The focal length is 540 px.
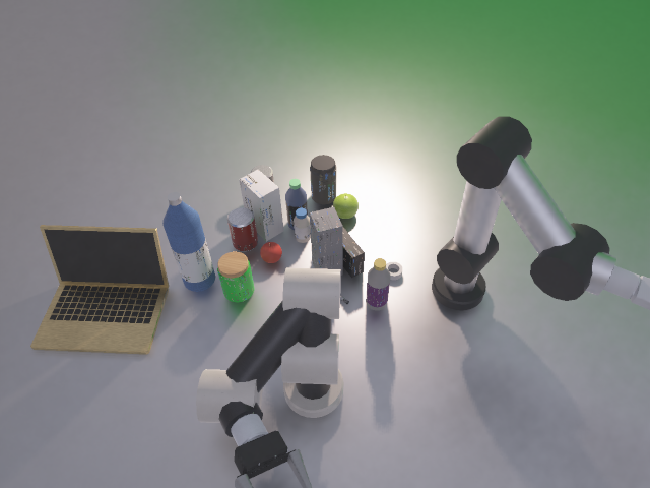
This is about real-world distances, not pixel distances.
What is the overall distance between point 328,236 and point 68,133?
1.15m

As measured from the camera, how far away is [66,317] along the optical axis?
1.40 metres

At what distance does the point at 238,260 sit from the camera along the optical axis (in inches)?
54.14

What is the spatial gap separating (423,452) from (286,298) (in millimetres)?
450

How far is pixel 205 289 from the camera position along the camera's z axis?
1464mm

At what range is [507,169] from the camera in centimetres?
105.0

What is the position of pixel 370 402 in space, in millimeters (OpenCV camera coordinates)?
(104, 363, 1245)

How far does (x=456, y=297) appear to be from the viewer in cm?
139.1

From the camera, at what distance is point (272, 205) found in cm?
149.8

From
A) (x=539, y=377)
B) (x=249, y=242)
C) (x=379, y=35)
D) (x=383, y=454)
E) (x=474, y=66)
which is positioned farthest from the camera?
(x=379, y=35)

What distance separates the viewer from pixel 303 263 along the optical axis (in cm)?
151.9

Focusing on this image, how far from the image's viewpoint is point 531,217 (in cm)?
104.4

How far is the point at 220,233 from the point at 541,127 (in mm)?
1173

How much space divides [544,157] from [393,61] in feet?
2.49

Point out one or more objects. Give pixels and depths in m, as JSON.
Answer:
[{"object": "bottle", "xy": [302, 226], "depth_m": 1.517}, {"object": "box", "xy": [326, 239], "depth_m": 1.358}]

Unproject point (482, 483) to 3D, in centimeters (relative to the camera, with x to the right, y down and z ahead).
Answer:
(32.7, 49.5, 112.3)

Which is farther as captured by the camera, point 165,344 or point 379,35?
point 379,35

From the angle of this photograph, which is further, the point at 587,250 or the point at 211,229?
the point at 211,229
